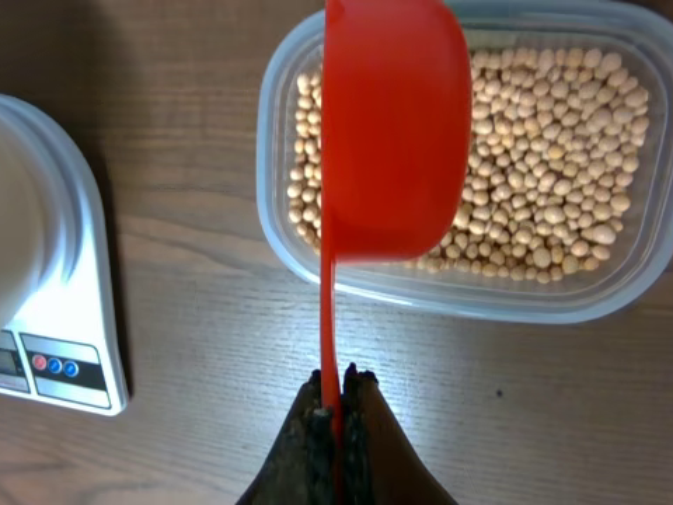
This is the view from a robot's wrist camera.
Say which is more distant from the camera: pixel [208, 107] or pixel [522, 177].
Pixel [208, 107].
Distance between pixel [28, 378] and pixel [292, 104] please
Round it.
12 inches.
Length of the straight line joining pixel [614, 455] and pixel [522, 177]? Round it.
7 inches.
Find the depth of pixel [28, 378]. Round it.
13 inches.
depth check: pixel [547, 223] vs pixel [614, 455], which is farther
Pixel [614, 455].
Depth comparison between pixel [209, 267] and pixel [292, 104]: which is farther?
Pixel [209, 267].
